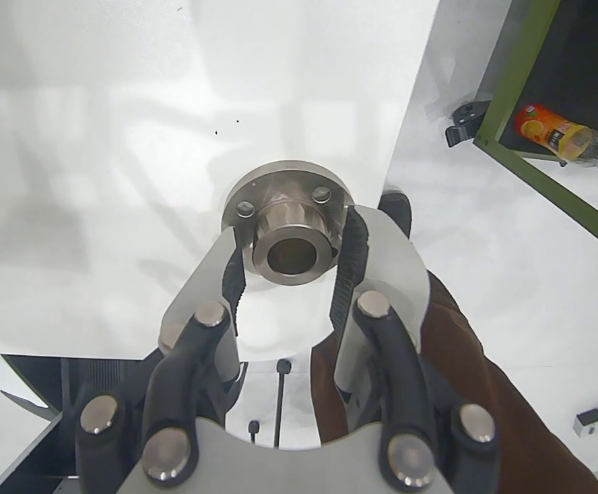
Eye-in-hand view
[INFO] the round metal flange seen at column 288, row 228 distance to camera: 4.4 inches
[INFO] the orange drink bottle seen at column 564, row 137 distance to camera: 20.5 inches
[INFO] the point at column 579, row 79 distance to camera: 21.6 inches
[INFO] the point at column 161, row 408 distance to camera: 2.6 inches
